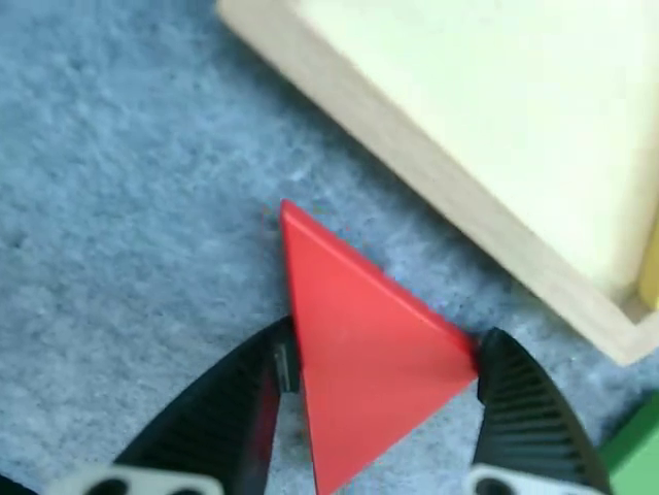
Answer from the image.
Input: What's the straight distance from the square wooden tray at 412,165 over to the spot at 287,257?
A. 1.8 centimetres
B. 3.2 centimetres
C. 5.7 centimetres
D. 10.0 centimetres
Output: B
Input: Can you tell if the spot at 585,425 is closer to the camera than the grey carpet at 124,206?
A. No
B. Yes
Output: A
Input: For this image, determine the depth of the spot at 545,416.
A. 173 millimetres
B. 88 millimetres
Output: B
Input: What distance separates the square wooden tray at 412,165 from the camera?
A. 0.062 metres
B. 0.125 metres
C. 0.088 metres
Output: C
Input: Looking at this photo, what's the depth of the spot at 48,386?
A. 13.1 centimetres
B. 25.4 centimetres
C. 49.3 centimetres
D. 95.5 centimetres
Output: A
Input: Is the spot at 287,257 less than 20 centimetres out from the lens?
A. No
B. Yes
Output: B
